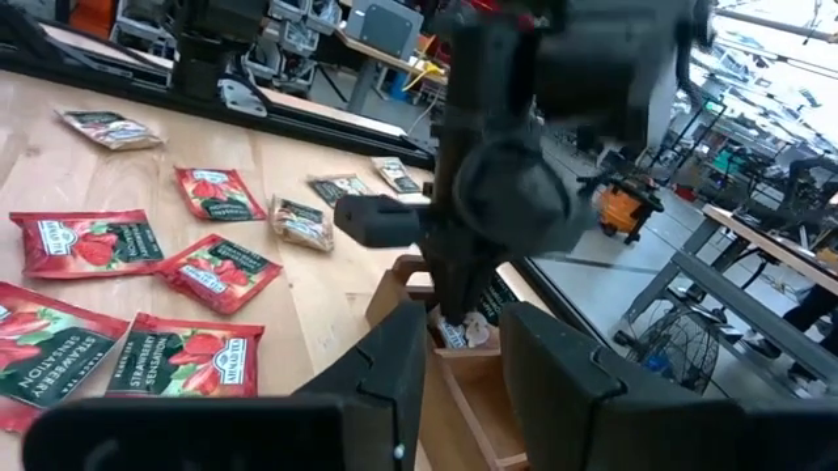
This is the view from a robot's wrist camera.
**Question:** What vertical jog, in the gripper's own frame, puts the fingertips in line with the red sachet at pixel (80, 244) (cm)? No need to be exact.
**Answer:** Down by 4 cm.

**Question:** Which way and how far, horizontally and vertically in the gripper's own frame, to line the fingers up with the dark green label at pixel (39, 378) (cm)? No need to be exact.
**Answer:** Left by 19 cm, down by 8 cm.

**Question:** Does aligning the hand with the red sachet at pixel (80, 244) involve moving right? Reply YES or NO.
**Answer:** NO.

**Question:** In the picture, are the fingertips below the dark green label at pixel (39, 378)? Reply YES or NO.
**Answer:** NO.

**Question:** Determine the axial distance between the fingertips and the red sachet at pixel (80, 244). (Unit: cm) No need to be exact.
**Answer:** 16 cm.

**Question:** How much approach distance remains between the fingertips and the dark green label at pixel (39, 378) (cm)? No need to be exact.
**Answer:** 7 cm.

